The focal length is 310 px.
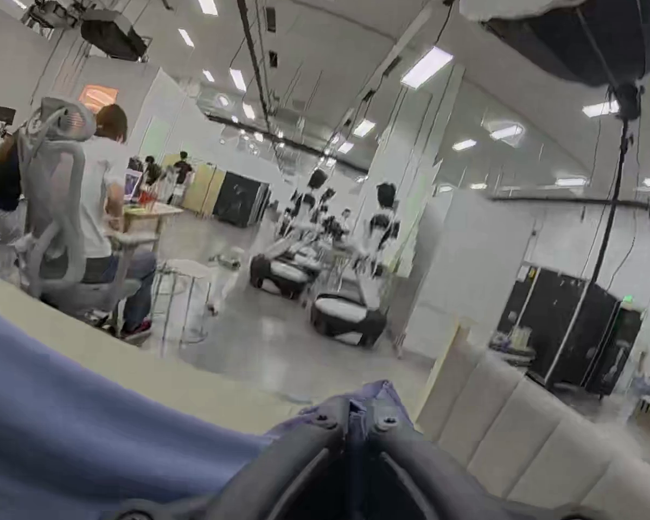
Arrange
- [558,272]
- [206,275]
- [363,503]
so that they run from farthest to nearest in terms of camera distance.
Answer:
[558,272]
[206,275]
[363,503]

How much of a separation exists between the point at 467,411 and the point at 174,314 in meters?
2.117

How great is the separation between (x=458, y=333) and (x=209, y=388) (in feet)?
2.586

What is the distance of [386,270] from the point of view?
3146 mm

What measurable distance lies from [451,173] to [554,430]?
6873 millimetres

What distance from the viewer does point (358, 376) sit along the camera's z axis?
2.212m

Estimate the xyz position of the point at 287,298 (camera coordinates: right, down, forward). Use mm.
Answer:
(-448, 447, 3610)

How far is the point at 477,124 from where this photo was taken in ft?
19.466

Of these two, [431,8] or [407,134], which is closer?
[431,8]

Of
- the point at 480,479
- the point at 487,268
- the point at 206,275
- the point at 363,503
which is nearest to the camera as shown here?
the point at 363,503

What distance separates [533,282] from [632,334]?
1.726 m

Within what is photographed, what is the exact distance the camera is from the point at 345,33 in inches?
202.08

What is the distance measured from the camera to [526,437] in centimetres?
50.3

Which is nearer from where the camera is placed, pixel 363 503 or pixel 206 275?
pixel 363 503

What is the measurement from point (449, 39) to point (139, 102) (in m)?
5.973

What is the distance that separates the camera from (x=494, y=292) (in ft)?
9.211

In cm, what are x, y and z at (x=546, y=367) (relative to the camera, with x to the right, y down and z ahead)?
(258.0, 127.8, 284.8)

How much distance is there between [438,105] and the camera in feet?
17.267

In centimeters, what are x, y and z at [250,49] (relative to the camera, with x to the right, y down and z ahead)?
(-148.9, -391.2, 484.8)

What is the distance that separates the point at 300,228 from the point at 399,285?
1.311 metres

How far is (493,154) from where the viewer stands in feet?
20.794

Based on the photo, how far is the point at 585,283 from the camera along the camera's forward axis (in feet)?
8.856
